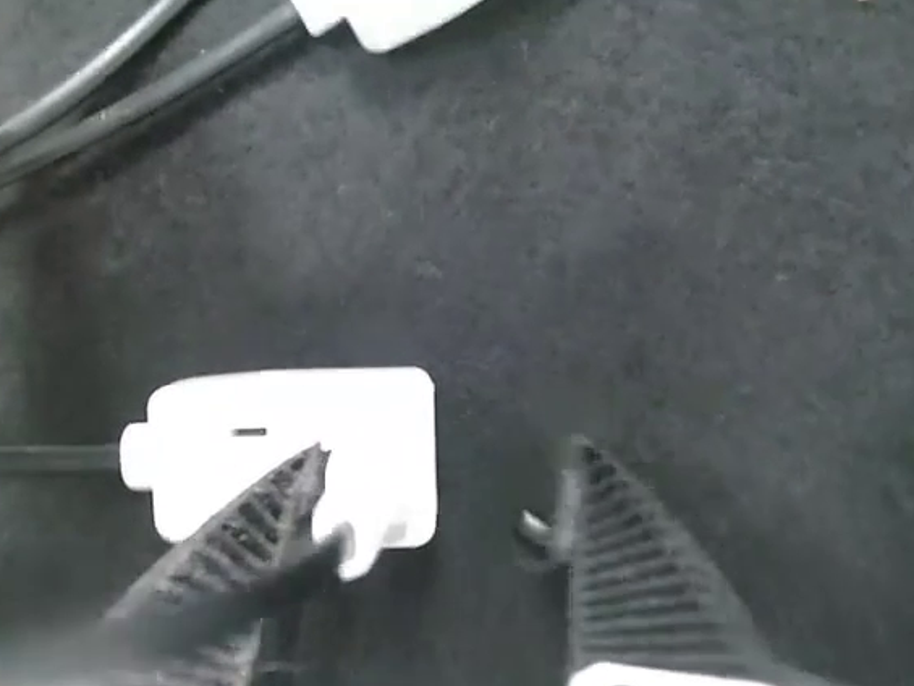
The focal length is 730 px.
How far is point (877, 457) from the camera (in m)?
0.135
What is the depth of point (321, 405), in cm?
13.8
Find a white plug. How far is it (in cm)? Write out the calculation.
Position in the image: (212, 434)
Edges: (124, 478), (436, 472)
Span in pixels = sqrt((436 - 124)^2 + (478 - 472)^2) = 312 px
Physical span ≈ 6.1 cm
Depth = focal length * physical span / span in pixels = 730 * 6.1 / 312 = 14.3 cm
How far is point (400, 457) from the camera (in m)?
0.136
